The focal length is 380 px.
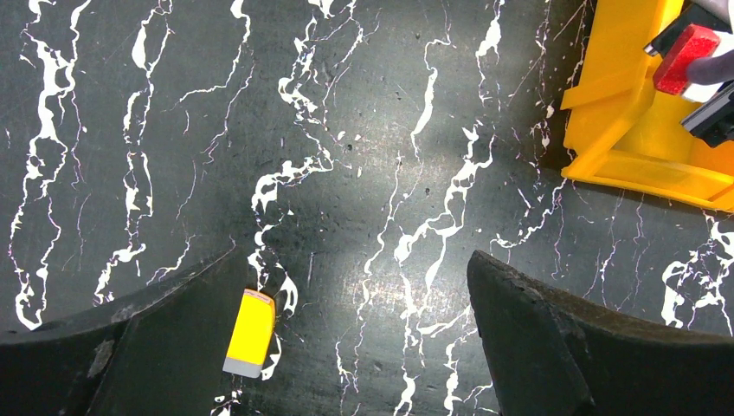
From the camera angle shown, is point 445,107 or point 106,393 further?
point 445,107

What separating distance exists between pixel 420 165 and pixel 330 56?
98 mm

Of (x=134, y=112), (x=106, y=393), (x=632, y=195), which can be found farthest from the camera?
(x=632, y=195)

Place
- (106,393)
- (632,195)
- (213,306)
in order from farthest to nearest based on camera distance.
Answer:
(632,195), (213,306), (106,393)

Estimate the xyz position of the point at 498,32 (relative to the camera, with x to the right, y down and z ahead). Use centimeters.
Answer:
(9.9, -12.8, 26.6)

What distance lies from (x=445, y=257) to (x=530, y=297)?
0.182 metres

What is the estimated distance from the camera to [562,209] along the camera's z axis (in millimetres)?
280

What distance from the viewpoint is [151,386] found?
0.270ft

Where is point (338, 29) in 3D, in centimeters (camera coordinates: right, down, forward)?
(-1.5, -12.6, 25.7)

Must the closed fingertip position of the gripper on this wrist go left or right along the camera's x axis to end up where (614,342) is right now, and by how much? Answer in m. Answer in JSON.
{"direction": "right", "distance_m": 0.046}

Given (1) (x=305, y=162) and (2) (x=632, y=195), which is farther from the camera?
(2) (x=632, y=195)

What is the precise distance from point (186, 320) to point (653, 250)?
0.333 m

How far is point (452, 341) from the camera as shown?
281 millimetres

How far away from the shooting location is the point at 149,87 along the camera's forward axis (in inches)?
9.88

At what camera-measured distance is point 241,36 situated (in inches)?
9.96

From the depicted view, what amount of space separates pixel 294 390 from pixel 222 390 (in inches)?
2.04

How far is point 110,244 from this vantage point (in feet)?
0.842

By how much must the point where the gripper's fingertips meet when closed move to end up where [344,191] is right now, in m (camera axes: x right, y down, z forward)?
(-0.009, -0.032, 0.117)

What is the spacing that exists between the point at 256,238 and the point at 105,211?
0.105m

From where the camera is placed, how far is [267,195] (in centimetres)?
26.2

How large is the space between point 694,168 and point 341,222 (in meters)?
0.234

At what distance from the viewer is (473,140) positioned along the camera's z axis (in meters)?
0.270

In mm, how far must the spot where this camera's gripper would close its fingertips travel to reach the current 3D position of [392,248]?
125

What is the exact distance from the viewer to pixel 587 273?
0.285m

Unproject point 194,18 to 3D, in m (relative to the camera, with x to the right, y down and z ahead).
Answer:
(-0.112, -0.130, 0.250)

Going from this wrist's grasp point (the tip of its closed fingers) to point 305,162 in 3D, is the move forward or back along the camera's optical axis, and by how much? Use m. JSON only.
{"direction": "forward", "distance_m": 0.113}

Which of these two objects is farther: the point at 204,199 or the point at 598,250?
the point at 598,250
